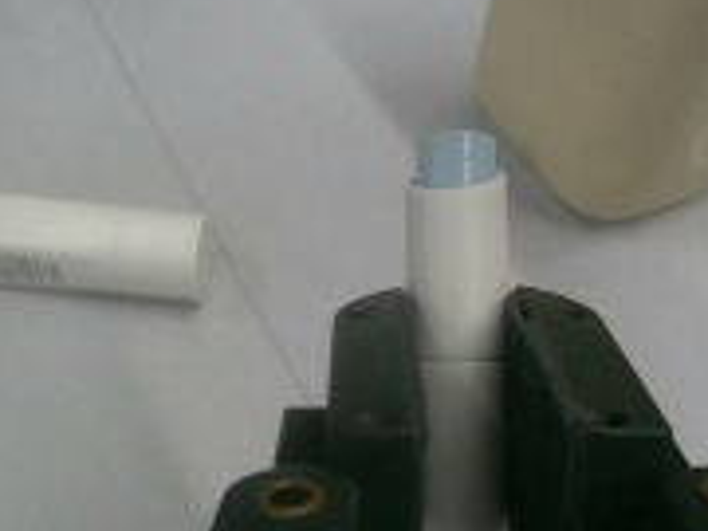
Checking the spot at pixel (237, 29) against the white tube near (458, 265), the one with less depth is the white tube near (458, 265).
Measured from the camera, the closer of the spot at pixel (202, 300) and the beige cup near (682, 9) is the beige cup near (682, 9).
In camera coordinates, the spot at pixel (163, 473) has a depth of 8.3in.
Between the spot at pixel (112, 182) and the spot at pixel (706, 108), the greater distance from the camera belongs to the spot at pixel (112, 182).
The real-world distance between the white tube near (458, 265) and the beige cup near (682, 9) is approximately 5.5in.
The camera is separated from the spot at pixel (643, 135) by 9.3in.
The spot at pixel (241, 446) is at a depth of 8.5in.
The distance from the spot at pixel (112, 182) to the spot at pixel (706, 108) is 6.9in.
